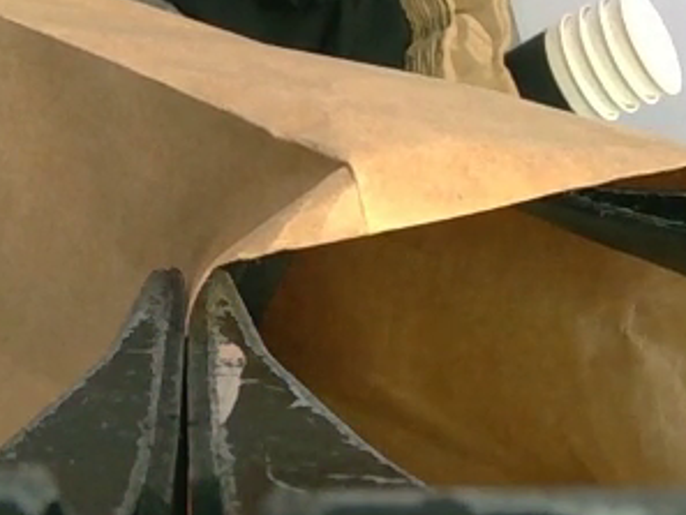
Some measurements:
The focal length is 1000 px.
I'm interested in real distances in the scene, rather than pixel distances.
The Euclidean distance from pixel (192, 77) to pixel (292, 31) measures 512 mm.
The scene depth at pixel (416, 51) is 707 mm.
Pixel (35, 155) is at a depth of 163 mm.
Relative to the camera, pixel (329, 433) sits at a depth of 90 mm.
